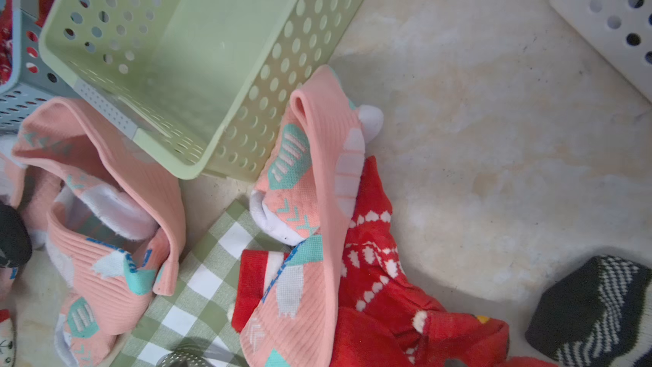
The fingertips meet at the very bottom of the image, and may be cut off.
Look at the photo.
**Determine if the end effector, advanced 0.1 m along its pointing direction, would still be short of the striped sock at [611, 324]. (yes/no)**
no

**Where does the red printed sock at [384, 292] sit laterally compared with the fingertips?**
Just about 0.051 m right.

**teleop check: sideways distance from claw to the striped sock at [611, 324]?**
0.181 m right to line up with the striped sock at [611, 324].

**Distance from the jaw tips to the red printed sock at [384, 292] along the approach axis?**
Close to 0.093 m.

